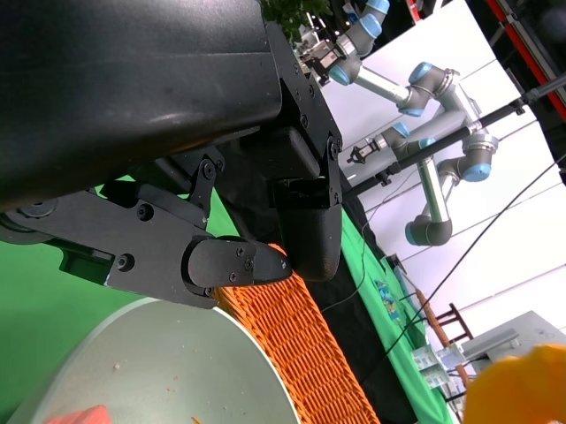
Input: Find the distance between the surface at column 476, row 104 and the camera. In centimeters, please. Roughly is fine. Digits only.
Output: 164
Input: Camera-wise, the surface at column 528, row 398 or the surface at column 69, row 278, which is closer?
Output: surface at column 528, row 398
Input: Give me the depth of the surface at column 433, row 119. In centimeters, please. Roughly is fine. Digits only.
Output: 166
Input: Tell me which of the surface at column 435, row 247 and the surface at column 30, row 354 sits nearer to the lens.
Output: surface at column 30, row 354
